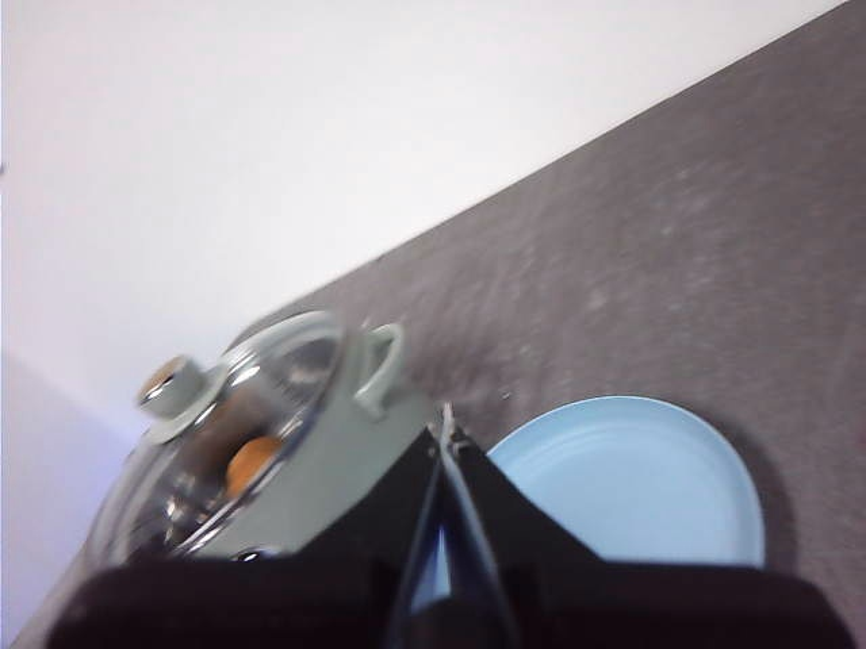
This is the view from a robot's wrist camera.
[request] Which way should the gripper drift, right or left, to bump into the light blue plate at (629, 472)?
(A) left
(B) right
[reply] (B) right
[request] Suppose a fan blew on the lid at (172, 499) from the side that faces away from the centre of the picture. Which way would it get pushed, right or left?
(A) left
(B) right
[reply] (B) right
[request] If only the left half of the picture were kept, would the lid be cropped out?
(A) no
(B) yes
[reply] (A) no
